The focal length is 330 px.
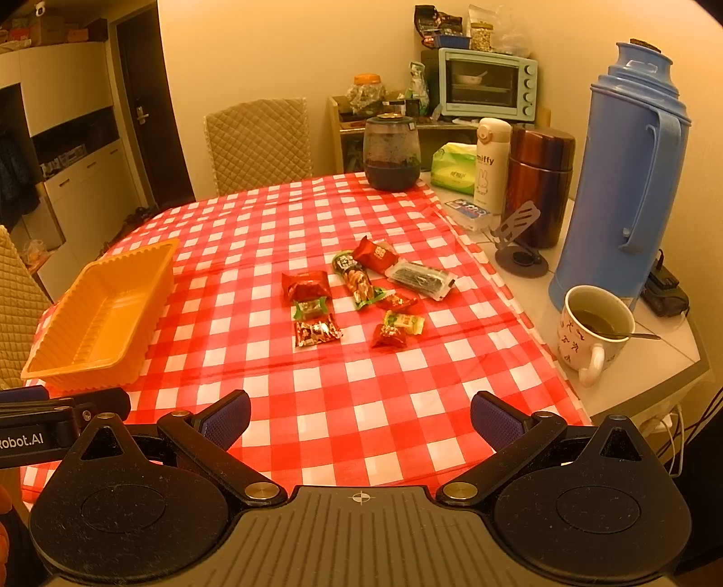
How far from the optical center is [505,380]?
324 mm

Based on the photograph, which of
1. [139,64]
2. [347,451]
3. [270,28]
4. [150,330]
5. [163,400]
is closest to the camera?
[347,451]

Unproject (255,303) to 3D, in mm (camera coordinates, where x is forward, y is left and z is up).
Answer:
(448, 143, 12)

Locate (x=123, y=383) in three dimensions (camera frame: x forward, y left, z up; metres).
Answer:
(0.338, 0.294, -0.088)

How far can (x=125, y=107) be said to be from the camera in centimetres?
220.5

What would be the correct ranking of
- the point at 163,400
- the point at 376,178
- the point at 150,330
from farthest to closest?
the point at 376,178, the point at 150,330, the point at 163,400

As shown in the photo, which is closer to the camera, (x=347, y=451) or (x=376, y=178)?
(x=347, y=451)

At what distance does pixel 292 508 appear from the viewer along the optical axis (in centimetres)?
5.2

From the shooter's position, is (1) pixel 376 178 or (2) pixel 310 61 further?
(2) pixel 310 61

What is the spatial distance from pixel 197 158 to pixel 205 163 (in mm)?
50

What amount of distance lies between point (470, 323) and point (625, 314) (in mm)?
191

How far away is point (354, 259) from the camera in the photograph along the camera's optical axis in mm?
478

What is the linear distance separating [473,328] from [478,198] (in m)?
0.346

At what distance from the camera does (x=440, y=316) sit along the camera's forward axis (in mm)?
405

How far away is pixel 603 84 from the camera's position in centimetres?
22.6

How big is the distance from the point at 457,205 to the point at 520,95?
1.023 m

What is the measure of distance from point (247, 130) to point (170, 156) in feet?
7.272

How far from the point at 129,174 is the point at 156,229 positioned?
2.782 m

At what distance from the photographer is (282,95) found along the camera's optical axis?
128.1cm

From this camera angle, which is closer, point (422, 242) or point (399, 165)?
point (422, 242)

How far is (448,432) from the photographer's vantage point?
0.945ft

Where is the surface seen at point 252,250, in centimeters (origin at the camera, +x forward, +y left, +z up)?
(55.3, 18.5, 10.5)

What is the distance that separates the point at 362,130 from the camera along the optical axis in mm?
1107
